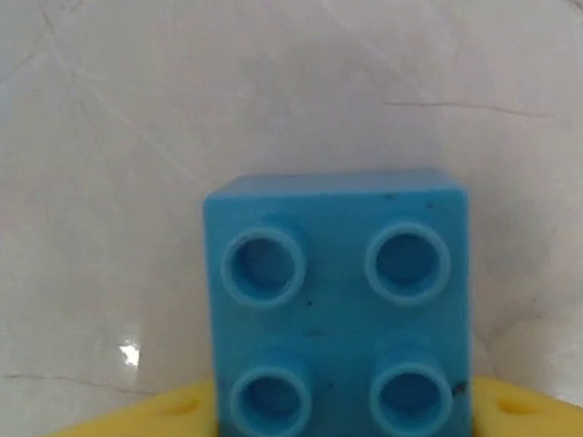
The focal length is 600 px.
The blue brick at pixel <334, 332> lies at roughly 7.2 cm from the camera.
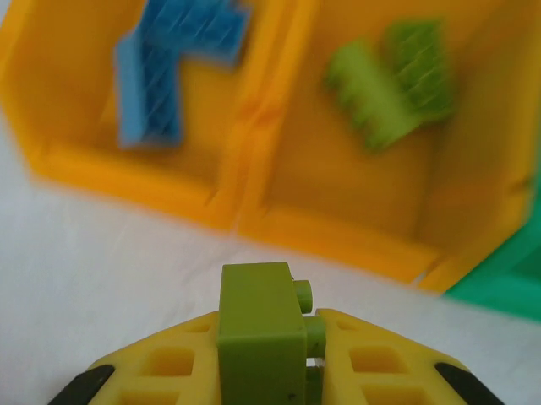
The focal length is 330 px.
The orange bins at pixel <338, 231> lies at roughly 17.2 cm from the camera.
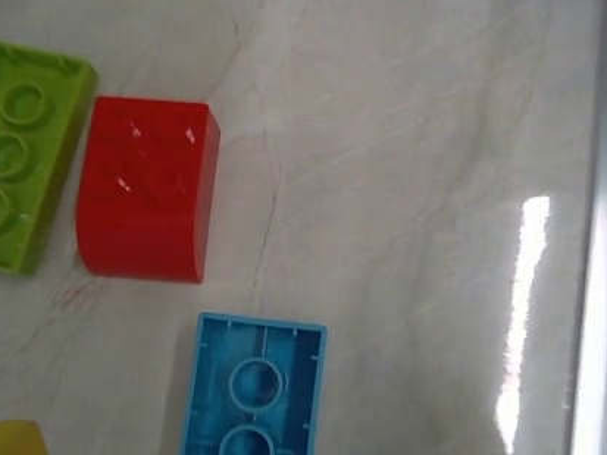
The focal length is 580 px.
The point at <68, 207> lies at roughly 17.3 cm from the camera.
